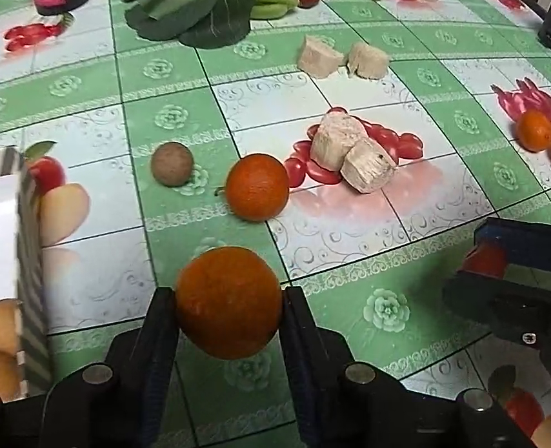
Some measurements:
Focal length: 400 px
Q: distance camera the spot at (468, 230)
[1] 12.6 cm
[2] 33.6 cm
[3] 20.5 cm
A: 3
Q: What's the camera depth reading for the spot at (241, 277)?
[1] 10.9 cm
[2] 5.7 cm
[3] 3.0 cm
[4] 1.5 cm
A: 1
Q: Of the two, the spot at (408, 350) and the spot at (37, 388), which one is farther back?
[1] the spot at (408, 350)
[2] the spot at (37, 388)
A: 1
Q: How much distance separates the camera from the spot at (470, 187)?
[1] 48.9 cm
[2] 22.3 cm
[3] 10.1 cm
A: 2
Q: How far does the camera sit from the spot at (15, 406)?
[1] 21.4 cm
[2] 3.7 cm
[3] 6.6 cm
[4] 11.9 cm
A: 3
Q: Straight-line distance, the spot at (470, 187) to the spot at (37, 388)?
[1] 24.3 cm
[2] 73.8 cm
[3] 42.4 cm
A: 1
